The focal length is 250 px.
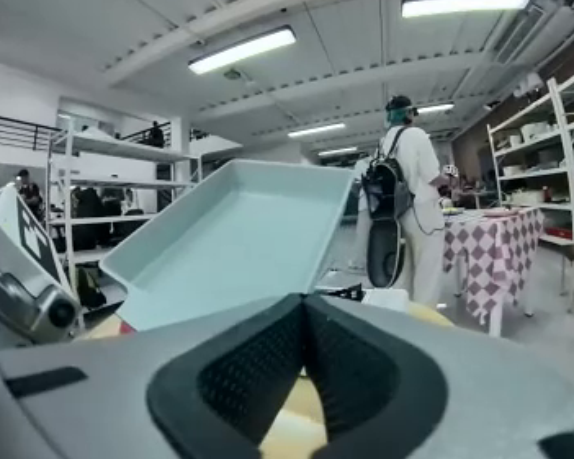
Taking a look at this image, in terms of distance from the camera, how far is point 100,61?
2.238m

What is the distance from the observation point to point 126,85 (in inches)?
114.37

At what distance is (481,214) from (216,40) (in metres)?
3.060

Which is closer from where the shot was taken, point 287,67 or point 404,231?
point 404,231

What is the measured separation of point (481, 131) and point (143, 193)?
8106 millimetres

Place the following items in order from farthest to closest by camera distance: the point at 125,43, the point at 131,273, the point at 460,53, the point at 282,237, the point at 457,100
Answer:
the point at 457,100, the point at 460,53, the point at 125,43, the point at 282,237, the point at 131,273

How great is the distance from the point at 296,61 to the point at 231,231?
339.6 centimetres

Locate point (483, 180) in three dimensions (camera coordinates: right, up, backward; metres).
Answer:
(4.286, 0.895, -4.415)

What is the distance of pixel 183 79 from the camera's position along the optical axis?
2996 millimetres

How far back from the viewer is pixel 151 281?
21.1 cm

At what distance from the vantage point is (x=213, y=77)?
3.061 meters

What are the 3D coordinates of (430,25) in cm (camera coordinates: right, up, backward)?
(167.7, 229.4, -195.2)

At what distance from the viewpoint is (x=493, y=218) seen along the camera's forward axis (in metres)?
1.215

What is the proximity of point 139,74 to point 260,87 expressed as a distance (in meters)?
1.848

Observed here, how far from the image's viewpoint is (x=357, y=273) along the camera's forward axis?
317.9 cm

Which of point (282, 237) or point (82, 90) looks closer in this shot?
point (282, 237)

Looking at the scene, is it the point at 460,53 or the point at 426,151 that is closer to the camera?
the point at 426,151

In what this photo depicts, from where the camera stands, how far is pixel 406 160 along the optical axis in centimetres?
137.8

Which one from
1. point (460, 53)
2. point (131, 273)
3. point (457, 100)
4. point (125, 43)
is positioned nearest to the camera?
point (131, 273)

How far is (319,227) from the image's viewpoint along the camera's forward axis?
25.5 centimetres

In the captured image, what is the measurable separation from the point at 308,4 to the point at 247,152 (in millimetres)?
3892

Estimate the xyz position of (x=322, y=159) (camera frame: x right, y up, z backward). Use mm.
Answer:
(841, 1630, -5550)

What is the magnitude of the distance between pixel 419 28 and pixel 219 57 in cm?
235.1
